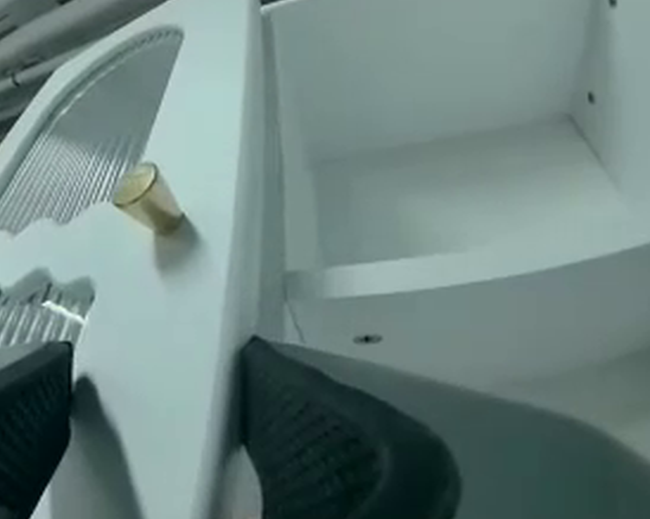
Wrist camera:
What's the depth to pixel (326, 204)?
(A) 490 mm (B) 762 mm (C) 315 mm
=> (A) 490 mm
What's the depth to pixel (129, 41)?
(A) 22 mm (B) 221 mm (C) 48 mm (D) 103 mm
=> (B) 221 mm
What's the depth to pixel (387, 254)?
(A) 448 mm (B) 1407 mm (C) 794 mm
=> (A) 448 mm
